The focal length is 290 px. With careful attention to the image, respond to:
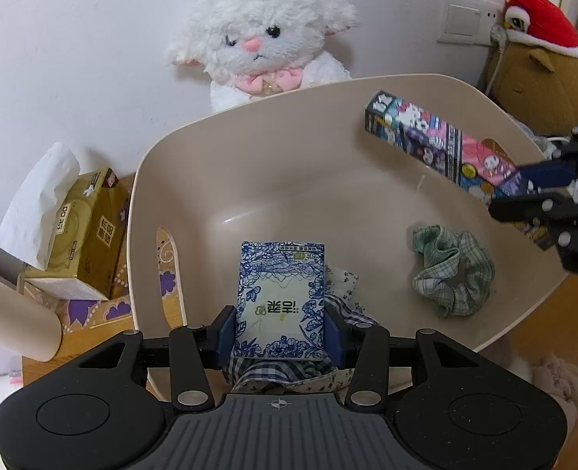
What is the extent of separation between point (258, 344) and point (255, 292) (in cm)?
2.4

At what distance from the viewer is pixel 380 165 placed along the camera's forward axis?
286 mm

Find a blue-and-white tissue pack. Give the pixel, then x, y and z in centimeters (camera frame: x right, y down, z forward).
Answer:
(280,299), at (-0.4, 2.9, 12.8)

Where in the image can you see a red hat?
(551, 22)

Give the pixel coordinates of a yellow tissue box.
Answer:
[83,229]

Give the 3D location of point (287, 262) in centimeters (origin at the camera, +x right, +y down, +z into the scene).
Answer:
(-0.1, 1.3, 13.6)

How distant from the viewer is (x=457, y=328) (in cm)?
19.5

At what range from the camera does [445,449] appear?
0.132ft

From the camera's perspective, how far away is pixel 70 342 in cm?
22.6

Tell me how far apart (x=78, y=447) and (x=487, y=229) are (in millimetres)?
310

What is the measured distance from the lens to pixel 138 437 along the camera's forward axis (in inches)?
1.71

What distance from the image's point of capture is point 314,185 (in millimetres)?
284

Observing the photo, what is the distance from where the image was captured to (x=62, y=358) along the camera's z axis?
21.6 centimetres

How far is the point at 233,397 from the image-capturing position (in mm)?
61

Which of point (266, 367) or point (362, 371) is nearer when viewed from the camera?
point (362, 371)

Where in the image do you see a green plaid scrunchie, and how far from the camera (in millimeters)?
[451, 269], 201 millimeters

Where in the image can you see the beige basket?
[264,150]

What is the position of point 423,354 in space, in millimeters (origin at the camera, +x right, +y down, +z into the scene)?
(40, 35, 75)

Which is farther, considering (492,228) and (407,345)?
(492,228)

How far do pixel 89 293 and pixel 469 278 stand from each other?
1.120ft

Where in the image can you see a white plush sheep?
(264, 39)

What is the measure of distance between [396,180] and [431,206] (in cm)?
4.6

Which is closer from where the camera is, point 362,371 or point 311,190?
point 362,371
